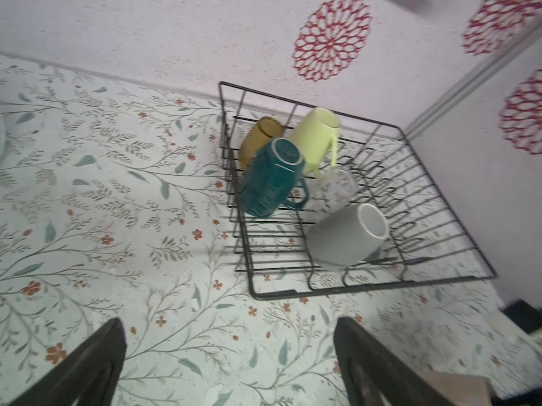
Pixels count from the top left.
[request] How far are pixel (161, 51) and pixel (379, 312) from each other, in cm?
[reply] 61.5 cm
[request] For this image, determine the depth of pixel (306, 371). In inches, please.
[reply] 12.6 in.
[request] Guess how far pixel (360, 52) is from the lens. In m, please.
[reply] Its depth is about 0.562 m.
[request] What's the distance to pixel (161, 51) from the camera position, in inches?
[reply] I'd say 17.0 in.
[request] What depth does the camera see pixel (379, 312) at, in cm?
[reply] Estimated at 42.0 cm.
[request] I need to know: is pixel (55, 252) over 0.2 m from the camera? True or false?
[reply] True
